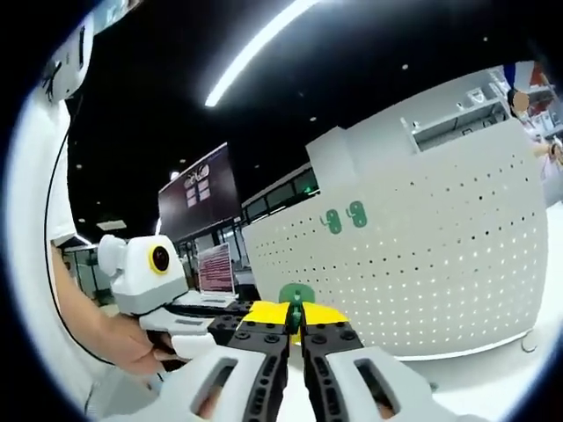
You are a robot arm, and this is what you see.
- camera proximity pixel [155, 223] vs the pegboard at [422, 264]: the pegboard at [422, 264]
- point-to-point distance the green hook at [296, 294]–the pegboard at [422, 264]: 22.9 centimetres
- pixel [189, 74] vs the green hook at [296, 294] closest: the green hook at [296, 294]
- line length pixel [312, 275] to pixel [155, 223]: 492.6 centimetres
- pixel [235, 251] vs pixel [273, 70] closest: pixel [273, 70]
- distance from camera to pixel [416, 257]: 23.7 centimetres
